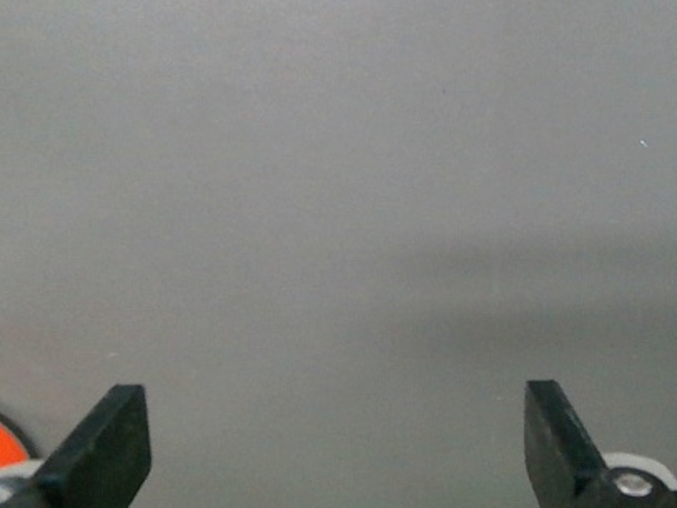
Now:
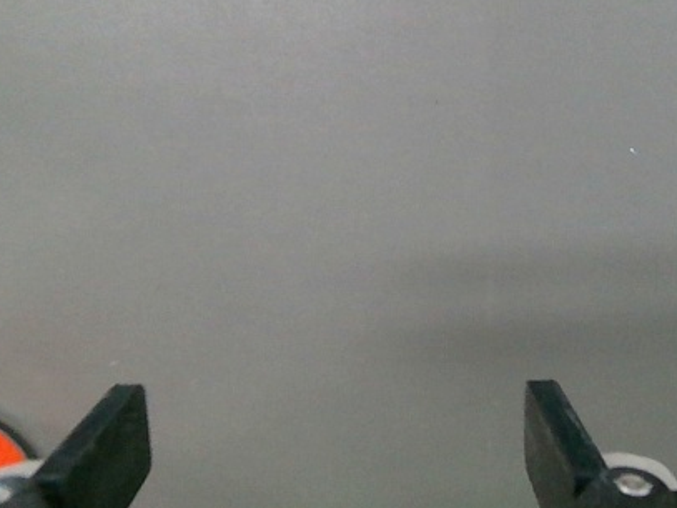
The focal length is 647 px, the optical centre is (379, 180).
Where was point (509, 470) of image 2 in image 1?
[513, 465]
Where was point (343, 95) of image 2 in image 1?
[348, 83]
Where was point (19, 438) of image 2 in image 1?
[17, 431]
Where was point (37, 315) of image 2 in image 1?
[34, 305]
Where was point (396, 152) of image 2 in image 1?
[402, 142]
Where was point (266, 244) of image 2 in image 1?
[269, 234]
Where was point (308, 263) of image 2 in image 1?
[311, 255]
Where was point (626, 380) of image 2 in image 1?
[632, 376]
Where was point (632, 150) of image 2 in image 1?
[643, 142]
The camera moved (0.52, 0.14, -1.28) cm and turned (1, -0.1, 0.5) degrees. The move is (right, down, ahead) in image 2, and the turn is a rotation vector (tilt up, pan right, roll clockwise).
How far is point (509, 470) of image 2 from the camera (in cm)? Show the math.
Same point in image 1: (513, 465)
Lens distortion: small
Without the rotation = (513, 465) rotated by (-1, 0.1, -0.5) degrees = (518, 477)
Parallax in x = 518 - 509 = 9 px, too small to triangulate
Estimated depth: about 65.1 cm
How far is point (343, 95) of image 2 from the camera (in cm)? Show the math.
Same point in image 1: (348, 83)
Lens distortion: small
Without the rotation = (348, 83) rotated by (-1, 0.1, -0.5) degrees = (348, 95)
Parallax in x = 348 - 343 = 5 px, too small to triangulate
Estimated depth: about 59.9 cm
